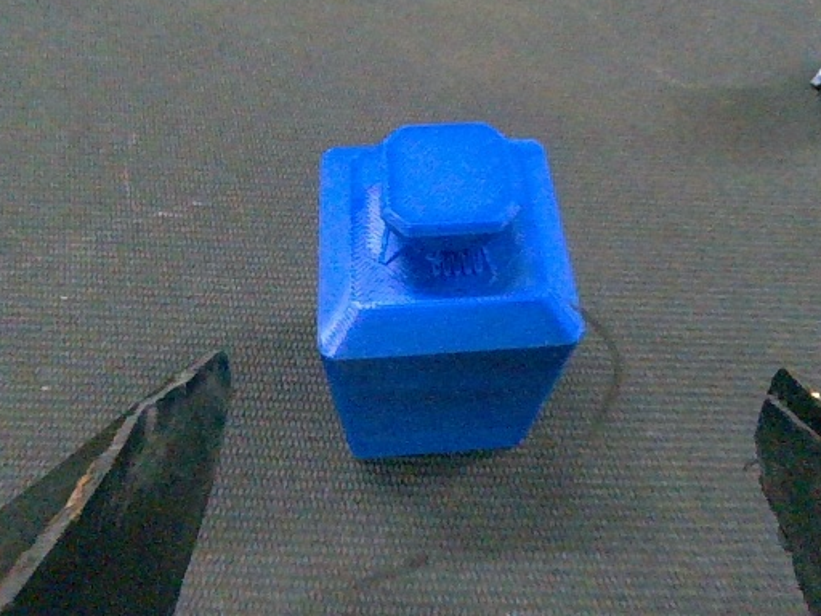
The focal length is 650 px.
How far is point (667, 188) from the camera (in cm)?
22.7
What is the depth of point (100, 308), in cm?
19.4
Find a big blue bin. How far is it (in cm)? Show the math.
Pixel: (451, 326)
Edge pixels: (319, 297), (572, 278)
Apparent size = sqrt((572 - 319)**2 + (297 - 278)**2) = 254 px
True size ~ 4.6 cm
Depth = focal length * true size / apparent size = 650 * 4.6 / 254 = 11.8 cm
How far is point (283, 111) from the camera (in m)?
0.241
